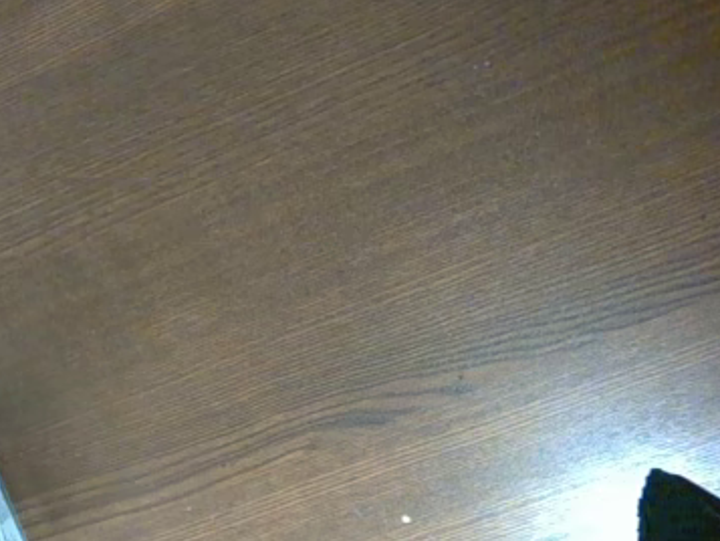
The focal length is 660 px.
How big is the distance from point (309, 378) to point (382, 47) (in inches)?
7.76

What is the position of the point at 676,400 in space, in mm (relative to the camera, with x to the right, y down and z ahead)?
(178, 74, 397)

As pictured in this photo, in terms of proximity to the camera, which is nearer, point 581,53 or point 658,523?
point 658,523

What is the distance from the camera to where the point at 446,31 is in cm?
38.4

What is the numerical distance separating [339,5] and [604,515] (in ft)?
1.094

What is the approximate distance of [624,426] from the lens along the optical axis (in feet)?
1.300

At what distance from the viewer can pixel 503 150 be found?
1.273 feet

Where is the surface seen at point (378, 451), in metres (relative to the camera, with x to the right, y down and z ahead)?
(0.010, 0.107, 0.391)

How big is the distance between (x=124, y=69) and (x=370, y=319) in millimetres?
209

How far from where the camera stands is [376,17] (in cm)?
38.3

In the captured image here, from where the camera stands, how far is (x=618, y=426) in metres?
0.396

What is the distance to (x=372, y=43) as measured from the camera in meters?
0.383

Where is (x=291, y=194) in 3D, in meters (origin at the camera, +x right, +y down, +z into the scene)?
(-0.041, -0.044, 0.384)

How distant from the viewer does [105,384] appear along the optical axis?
383mm

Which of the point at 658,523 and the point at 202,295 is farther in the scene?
the point at 202,295

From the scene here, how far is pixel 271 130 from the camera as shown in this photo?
0.382m

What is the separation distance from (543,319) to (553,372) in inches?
1.22

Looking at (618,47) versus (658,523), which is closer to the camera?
(658,523)

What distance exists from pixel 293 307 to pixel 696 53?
0.267 meters

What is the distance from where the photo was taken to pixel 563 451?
1.298ft

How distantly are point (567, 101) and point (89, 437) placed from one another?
0.345 metres
